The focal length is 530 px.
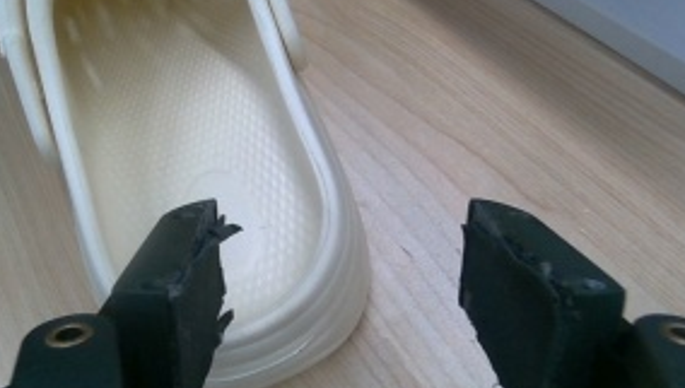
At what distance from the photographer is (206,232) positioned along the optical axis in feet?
0.296

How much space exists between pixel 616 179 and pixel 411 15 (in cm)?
11.1

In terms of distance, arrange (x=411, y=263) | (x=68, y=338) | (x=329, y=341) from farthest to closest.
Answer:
(x=411, y=263) → (x=329, y=341) → (x=68, y=338)

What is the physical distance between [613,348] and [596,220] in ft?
0.399

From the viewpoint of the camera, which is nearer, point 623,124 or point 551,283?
point 551,283

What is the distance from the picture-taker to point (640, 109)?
0.668 ft

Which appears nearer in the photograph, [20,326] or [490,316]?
[490,316]

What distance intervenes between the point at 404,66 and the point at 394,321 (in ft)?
0.363

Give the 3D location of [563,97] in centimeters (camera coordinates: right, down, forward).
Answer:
(8.4, -3.7, 21.0)

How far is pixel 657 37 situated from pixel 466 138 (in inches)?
3.05

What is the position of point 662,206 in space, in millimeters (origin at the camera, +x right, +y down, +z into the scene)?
(107, 4, 185)

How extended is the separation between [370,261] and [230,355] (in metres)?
0.065

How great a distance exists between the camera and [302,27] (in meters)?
0.246

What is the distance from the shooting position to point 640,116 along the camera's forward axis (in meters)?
0.203

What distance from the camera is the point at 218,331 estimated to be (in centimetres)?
9.5

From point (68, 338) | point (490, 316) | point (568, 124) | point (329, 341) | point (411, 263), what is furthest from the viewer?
point (568, 124)

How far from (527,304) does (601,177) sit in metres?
0.130

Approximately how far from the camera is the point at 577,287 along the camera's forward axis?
7.2cm

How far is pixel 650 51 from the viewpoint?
205mm

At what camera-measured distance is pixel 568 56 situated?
220mm

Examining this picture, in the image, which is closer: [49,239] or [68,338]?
[68,338]

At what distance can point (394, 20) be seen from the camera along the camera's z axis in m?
0.241

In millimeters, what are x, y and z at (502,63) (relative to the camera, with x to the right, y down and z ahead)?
(65, -53, 222)
